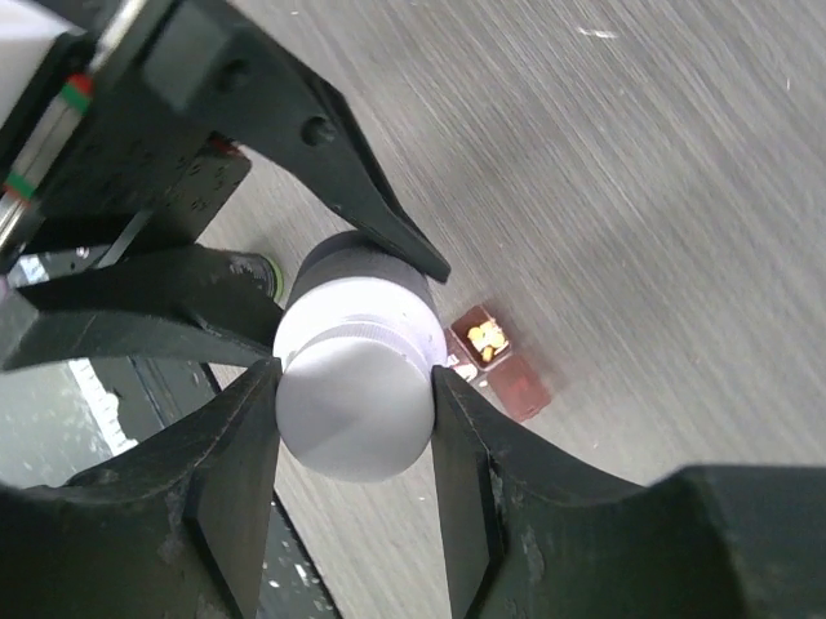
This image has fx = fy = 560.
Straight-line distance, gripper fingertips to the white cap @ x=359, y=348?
22 mm
